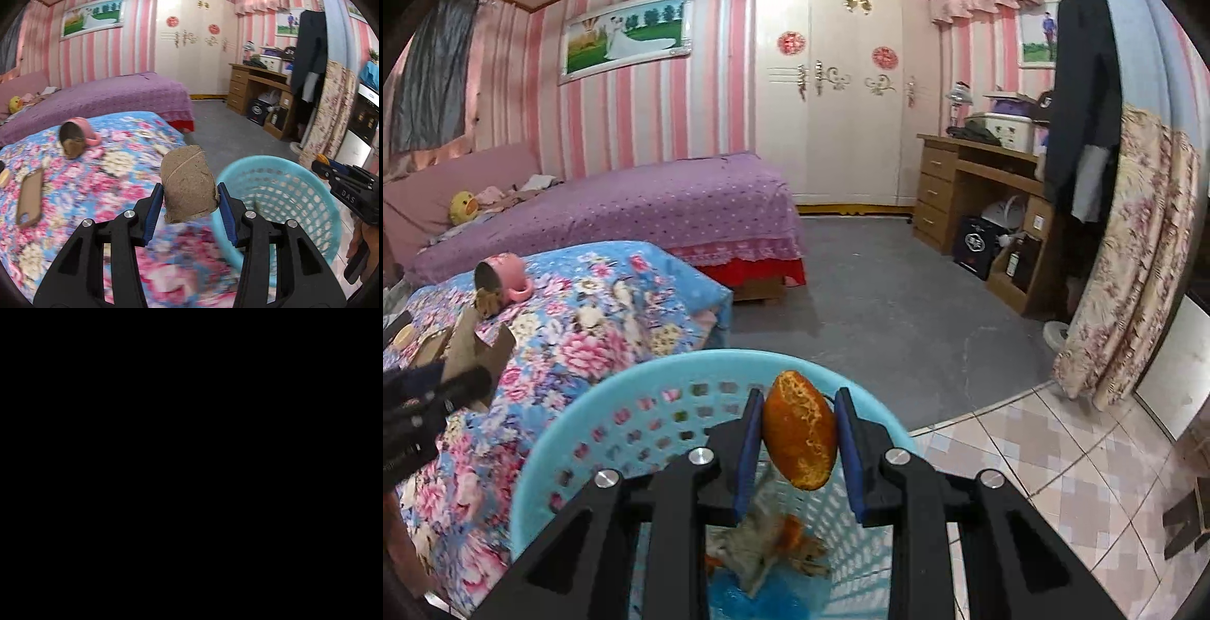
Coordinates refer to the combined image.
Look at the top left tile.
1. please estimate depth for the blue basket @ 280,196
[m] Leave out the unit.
0.290
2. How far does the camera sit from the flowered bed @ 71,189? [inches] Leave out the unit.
7.1
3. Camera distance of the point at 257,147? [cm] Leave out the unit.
130.7
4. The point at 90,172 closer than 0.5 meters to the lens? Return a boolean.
true
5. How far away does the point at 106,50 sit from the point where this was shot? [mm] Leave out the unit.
1919
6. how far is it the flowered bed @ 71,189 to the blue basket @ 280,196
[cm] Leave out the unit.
43.1
